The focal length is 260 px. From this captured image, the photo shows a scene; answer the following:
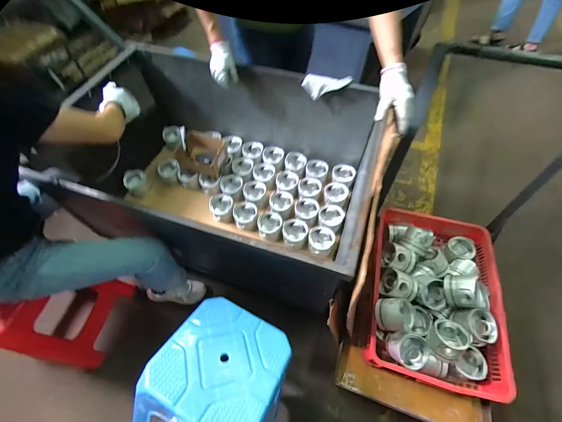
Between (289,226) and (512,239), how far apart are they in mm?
1188

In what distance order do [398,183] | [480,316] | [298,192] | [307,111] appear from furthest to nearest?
[398,183] → [298,192] → [307,111] → [480,316]

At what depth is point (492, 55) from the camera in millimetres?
827

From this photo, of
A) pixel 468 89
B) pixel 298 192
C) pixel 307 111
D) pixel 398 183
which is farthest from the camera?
pixel 468 89

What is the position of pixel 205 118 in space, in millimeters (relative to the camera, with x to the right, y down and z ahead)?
(-398, -483, 1386)

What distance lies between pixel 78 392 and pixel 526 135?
2.568m

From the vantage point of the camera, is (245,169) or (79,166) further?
(245,169)

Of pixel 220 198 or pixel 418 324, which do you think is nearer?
pixel 418 324

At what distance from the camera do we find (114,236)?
995 mm

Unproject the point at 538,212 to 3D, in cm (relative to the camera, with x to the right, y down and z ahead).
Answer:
(133.1, 0.9, 136.9)

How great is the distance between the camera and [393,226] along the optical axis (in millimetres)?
1125

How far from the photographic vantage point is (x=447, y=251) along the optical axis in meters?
1.108

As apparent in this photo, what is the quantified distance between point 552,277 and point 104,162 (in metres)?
2.152

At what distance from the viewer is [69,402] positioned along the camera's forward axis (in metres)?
1.042

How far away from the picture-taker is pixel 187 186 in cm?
129.3

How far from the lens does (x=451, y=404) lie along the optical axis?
2.935 feet

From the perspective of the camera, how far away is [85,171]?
1046 millimetres

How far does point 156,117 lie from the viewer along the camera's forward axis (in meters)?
1.334

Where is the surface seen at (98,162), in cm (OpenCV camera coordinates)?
(-74.6, -19.7, 107.8)

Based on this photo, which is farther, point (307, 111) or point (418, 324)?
point (307, 111)

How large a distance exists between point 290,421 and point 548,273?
140.6 centimetres

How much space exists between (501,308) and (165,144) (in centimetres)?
162.7

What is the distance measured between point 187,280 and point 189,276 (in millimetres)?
20
